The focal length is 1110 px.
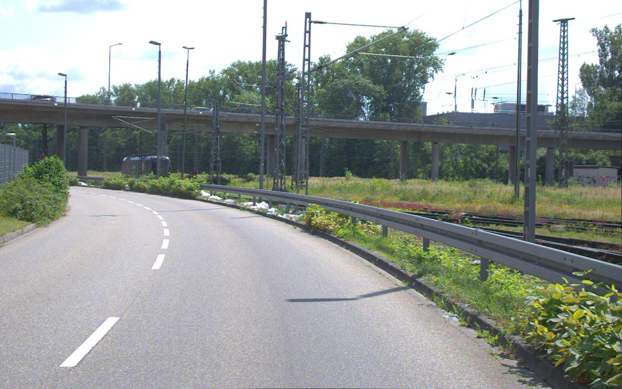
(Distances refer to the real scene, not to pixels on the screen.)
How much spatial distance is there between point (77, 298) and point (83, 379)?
17.6 ft

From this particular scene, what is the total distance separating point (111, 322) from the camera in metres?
11.3

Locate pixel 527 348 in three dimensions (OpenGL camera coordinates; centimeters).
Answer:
(176, -127, -896)

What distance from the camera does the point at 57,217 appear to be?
107 ft

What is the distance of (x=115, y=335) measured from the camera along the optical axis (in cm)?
1047

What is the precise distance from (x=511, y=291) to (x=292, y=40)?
60499mm

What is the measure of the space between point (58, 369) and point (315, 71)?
3201cm

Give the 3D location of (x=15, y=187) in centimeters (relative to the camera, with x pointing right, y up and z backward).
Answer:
(-939, 10, -3548)

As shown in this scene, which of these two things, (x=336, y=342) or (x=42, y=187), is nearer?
(x=336, y=342)

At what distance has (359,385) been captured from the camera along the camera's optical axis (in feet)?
26.1

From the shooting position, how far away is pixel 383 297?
44.3ft

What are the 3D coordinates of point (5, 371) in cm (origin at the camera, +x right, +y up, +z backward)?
(-232, -138, -850)

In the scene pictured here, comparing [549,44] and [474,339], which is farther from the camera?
[549,44]

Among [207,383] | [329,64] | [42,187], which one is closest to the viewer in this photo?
[207,383]

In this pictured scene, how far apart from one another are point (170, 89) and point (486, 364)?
6875 centimetres

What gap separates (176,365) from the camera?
8.78m

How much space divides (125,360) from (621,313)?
3945 mm

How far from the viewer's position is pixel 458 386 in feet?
26.2

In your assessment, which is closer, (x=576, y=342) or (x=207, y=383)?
(x=576, y=342)

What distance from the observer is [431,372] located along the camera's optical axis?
8.51 meters

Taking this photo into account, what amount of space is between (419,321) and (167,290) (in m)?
4.19

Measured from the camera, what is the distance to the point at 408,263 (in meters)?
16.8

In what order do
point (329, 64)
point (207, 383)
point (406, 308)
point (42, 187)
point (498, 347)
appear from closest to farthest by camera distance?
1. point (207, 383)
2. point (498, 347)
3. point (406, 308)
4. point (42, 187)
5. point (329, 64)
